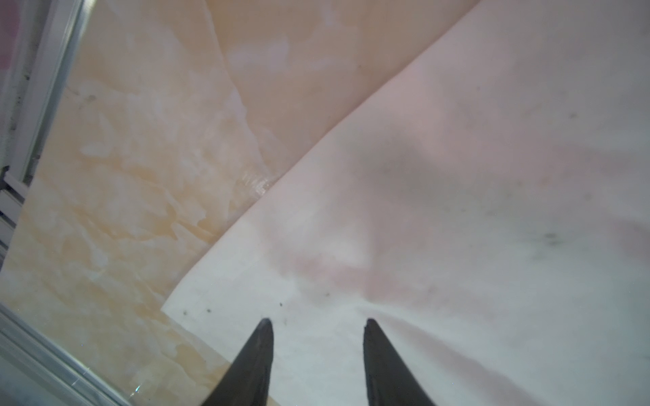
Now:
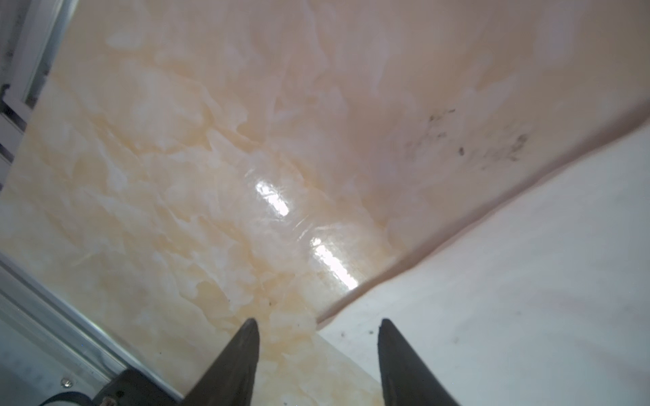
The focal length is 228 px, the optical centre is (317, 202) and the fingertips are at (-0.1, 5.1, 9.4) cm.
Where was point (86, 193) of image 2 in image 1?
[74, 267]
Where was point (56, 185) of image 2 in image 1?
[48, 259]
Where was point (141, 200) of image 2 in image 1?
[121, 275]
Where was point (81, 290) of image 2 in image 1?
[77, 343]
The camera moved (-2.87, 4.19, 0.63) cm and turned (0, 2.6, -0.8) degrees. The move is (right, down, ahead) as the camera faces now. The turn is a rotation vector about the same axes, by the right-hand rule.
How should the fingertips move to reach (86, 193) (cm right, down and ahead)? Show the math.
Match in image 1: (74, 267)
Lens distortion: small
Without the rotation = (74, 267) rotated by (0, -2.6, 0.8) degrees = (50, 267)
Shift in y = 267 - 193 = 74 px
Pixels from centre = 267 - 202 = 65 px
Depth = (focal length * move down - pixels from centre * move ahead) / shift = (228 * 4.19 - 65 * 0.63) / 74 = (955.32 - 40.95) / 74 = 914.37 / 74 = 12.4 cm
Right of the camera = (x - centre x) * depth / focal length = (86 - 317) * 12.4 / 228 = -12.6 cm
Down from the camera = (y - centre y) * depth / focal length = (193 - 202) * 12.4 / 228 = -0.5 cm
Offset = (right, down, depth) - fingertips = (-12.6, -0.5, 12.4) - (-0.1, 5.1, 9.4) = (-12.5, -5.6, 3.0) cm
Between the fingers? no
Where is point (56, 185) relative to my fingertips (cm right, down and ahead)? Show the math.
Match in image 1: (48, 259)
Lens distortion: small
Without the rotation = (48, 259) rotated by (0, -2.6, 0.8) degrees = (21, 258)
Shift in y = 258 - 185 = 73 px
Pixels from centre = 258 - 202 = 56 px
Depth = (focal length * move down - pixels from centre * move ahead) / shift = (228 * 4.19 - 56 * 0.63) / 73 = (955.32 - 35.28) / 73 = 920.04 / 73 = 12.6 cm
Right of the camera = (x - centre x) * depth / focal length = (56 - 317) * 12.6 / 228 = -14.4 cm
Down from the camera = (y - centre y) * depth / focal length = (185 - 202) * 12.6 / 228 = -0.9 cm
Offset = (right, down, depth) - fingertips = (-14.4, -0.9, 12.6) - (-0.1, 5.1, 9.4) = (-14.3, -6.0, 3.2) cm
Between the fingers? no
